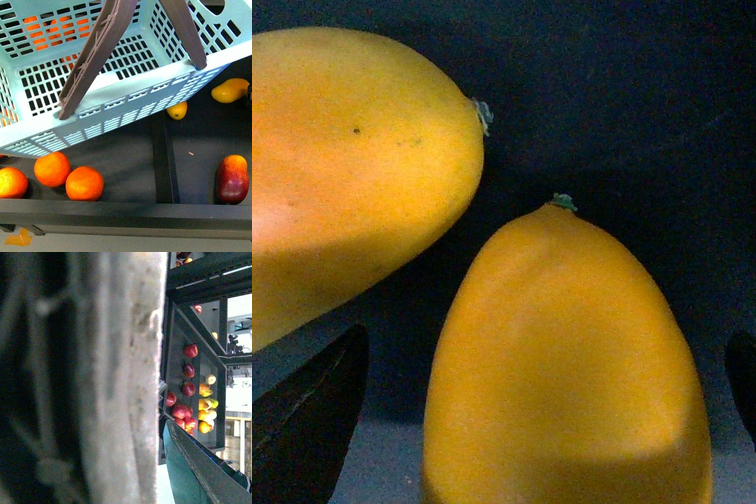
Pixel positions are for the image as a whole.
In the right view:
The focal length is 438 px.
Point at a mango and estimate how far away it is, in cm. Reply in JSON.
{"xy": [565, 374], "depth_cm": 7.3}
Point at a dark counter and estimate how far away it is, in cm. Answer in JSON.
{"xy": [653, 109], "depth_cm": 12.3}
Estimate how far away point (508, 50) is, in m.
0.12
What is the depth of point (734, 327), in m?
0.12
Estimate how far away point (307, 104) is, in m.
0.08
